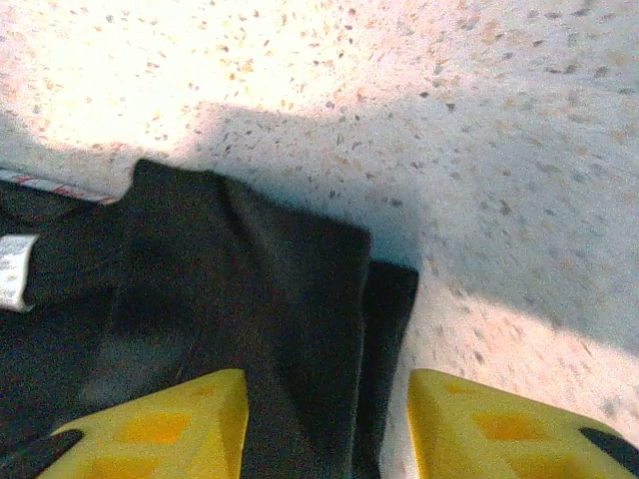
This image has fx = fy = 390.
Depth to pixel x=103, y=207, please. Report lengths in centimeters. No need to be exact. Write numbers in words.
Fourteen centimetres.
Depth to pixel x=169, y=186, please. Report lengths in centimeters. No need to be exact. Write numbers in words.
Thirteen centimetres.
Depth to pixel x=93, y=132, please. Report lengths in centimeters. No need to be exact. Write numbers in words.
Seventeen centimetres.
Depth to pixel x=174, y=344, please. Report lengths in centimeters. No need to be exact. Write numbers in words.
Twelve centimetres.
